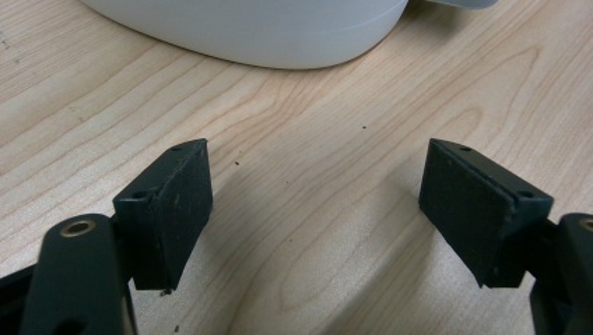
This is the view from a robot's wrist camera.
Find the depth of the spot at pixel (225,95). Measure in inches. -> About 4.9in
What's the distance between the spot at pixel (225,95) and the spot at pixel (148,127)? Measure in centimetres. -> About 3.2cm
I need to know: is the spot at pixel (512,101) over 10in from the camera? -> No
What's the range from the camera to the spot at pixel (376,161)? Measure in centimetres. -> About 11.2cm
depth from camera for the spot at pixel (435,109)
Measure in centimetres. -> About 12.2cm
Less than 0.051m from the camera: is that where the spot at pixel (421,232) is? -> No
